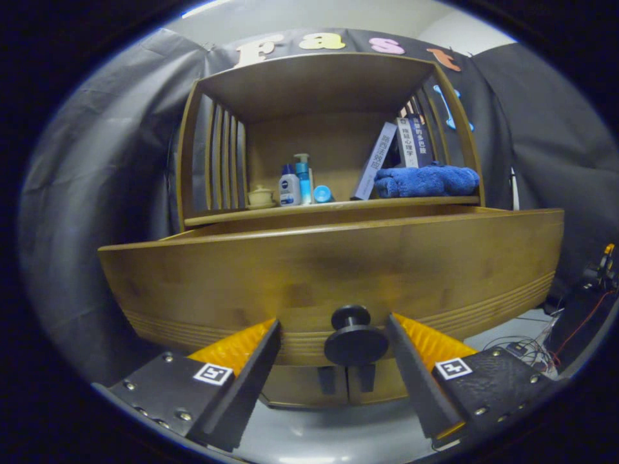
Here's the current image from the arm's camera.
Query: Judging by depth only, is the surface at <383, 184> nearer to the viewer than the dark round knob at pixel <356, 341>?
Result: no
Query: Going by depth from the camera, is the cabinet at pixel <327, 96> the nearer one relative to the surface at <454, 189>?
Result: no
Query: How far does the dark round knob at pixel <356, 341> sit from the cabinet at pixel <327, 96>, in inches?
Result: I'd say 26 in.
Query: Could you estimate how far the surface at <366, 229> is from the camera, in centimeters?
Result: Approximately 12 cm.
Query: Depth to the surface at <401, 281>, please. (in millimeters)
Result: Maybe 128 mm.
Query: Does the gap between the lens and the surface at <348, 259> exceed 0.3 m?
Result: no
